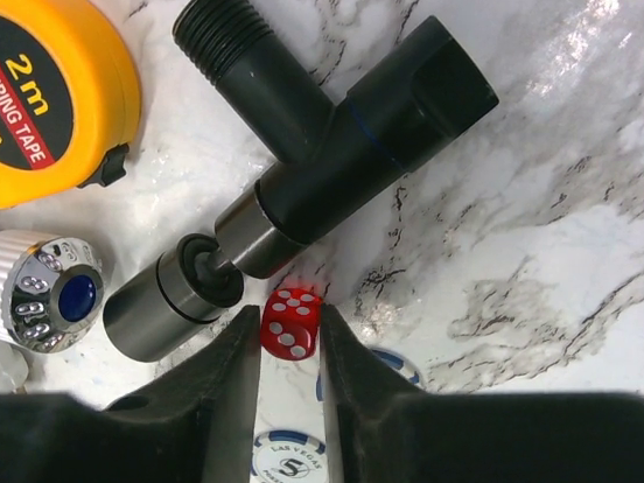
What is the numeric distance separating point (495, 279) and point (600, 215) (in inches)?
1.31

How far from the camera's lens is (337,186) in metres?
0.11

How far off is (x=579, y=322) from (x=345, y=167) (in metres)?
0.09

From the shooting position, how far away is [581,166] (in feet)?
0.40

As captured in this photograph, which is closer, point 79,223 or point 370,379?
point 370,379

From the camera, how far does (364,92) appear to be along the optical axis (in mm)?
104

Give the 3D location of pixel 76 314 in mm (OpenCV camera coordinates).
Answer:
(-80, 24, 145)

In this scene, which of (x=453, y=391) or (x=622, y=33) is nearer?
(x=622, y=33)

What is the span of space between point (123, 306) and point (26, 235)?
40 millimetres

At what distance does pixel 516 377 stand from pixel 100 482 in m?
0.14

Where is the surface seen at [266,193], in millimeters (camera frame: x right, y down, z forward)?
(-14, -12, 118)

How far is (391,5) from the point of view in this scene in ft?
0.37

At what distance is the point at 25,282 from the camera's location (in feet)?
0.43

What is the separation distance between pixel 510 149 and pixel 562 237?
0.101 feet

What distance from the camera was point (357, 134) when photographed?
10.5cm

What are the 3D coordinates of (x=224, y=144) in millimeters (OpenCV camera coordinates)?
(-29, -29, 136)

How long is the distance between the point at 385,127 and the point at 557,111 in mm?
49

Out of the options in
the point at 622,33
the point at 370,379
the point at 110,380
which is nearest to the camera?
the point at 370,379

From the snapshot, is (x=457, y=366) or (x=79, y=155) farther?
(x=457, y=366)

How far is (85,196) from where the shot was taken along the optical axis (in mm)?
153

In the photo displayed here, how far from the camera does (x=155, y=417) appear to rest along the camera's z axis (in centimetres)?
6.3

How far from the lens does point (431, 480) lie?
3.4 centimetres

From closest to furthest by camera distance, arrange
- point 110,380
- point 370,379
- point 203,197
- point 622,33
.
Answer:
point 370,379
point 622,33
point 203,197
point 110,380
